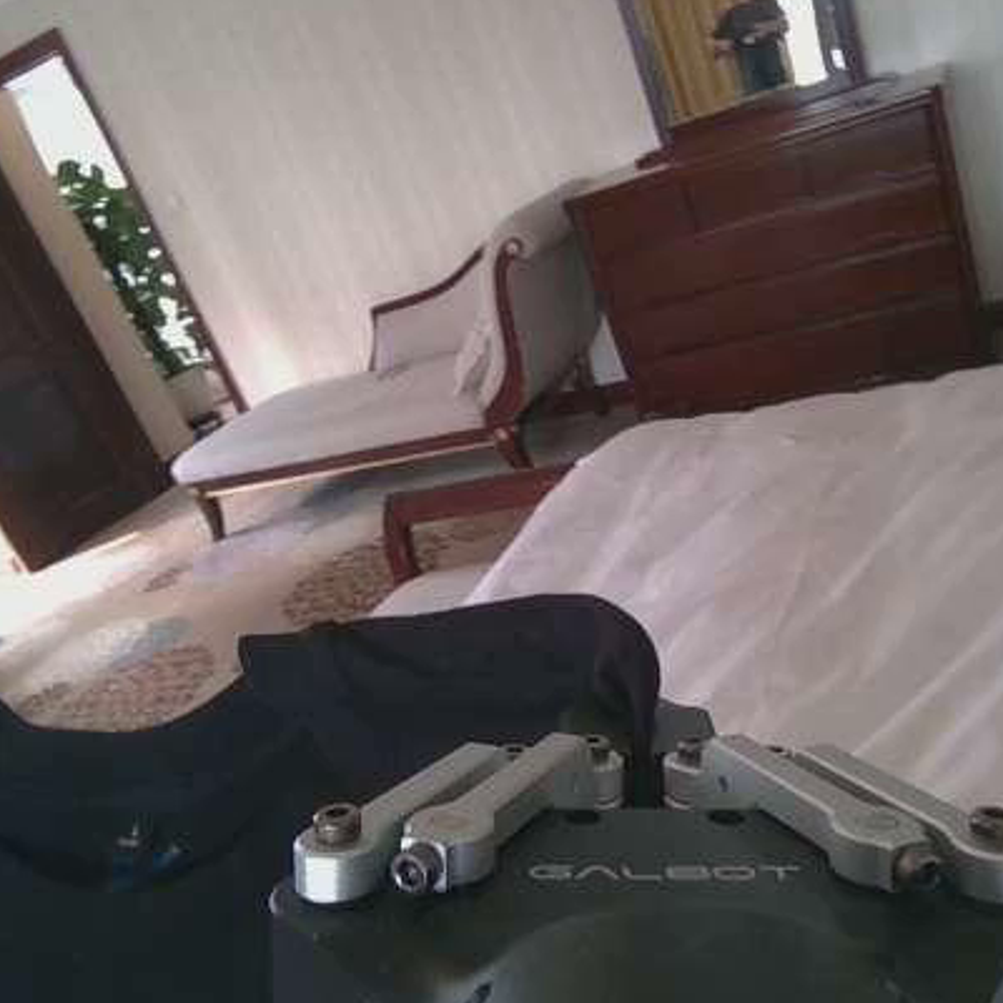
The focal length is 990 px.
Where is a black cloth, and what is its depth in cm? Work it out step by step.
Location: (758, 58)
Edges: (737, 3), (780, 83)
Apparent span = √((780 − 737)² + (83 − 3)²) = 91 px
Actual span ≈ 27.5 cm
Depth = focal length × actual span ÷ apparent span = 990 × 27.5 ÷ 91 = 299.2 cm
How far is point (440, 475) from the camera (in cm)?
379.3
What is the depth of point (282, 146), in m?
3.866
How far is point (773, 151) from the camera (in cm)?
281.1
